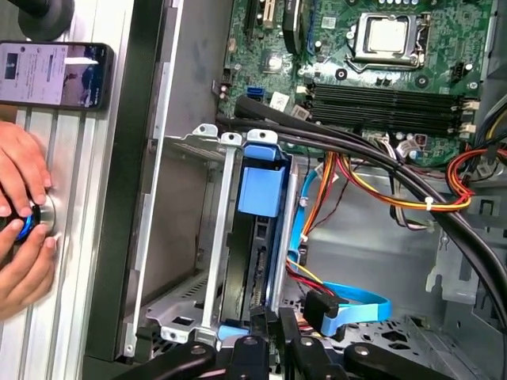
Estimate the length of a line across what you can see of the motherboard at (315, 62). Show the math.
Real span ~ 24.8 cm
Edge pixels: (226, 49), (480, 86)
Span in pixels = sqrt((480 - 226)**2 + (86 - 49)**2) = 257 px
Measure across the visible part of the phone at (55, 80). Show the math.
Real span ~ 8.0 cm
Edge pixels: (54, 108), (57, 42)
Span in pixels = sqrt((57 - 54)**2 + (108 - 42)**2) = 66 px
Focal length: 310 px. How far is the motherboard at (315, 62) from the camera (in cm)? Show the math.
Depth = focal length * real span / span in pixels = 310 * 24.8 / 257 = 29.9 cm
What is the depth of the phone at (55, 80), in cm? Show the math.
Depth = focal length * real span / span in pixels = 310 * 8.0 / 66 = 37.6 cm
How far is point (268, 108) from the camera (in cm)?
25.2
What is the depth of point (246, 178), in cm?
18.0
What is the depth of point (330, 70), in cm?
31.1
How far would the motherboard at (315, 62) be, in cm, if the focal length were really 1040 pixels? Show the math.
Depth = focal length * real span / span in pixels = 1040 * 24.8 / 257 = 100.4 cm
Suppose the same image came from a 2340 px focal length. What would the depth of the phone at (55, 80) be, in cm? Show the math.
Depth = focal length * real span / span in pixels = 2340 * 8.0 / 66 = 283.6 cm
